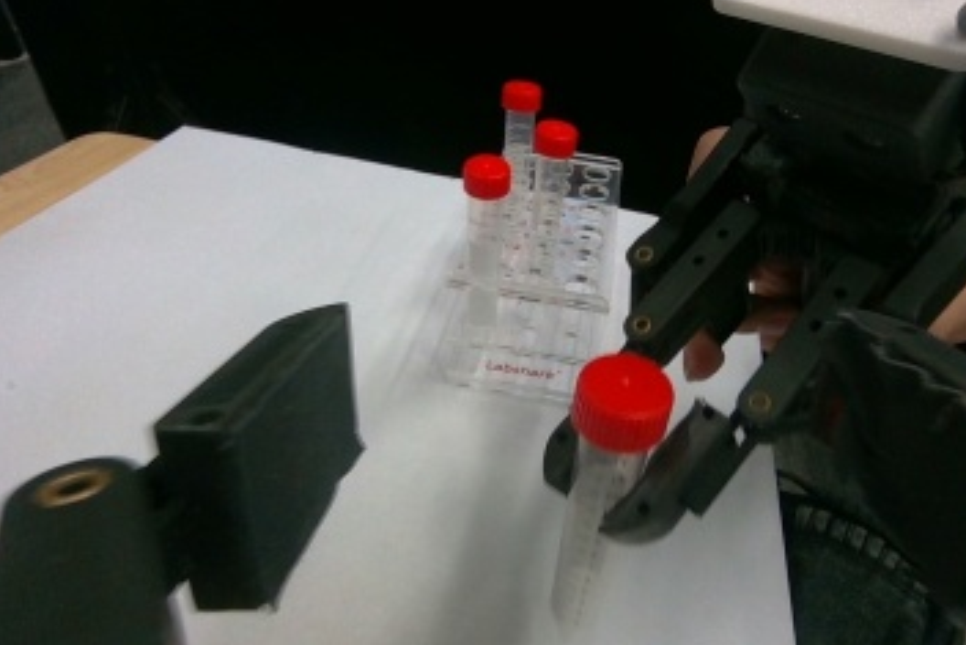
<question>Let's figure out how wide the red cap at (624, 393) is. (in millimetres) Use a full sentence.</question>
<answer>Side to side, the width of the red cap at (624, 393) is about 20 millimetres.</answer>
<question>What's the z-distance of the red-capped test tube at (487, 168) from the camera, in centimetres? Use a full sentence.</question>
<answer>Relative to the camera, the red-capped test tube at (487, 168) sits at a depth of 26.0 centimetres.</answer>
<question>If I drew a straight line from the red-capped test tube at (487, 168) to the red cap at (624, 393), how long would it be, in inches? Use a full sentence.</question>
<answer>A string stretched from the red-capped test tube at (487, 168) to the red cap at (624, 393) would measure 6.2 inches.</answer>
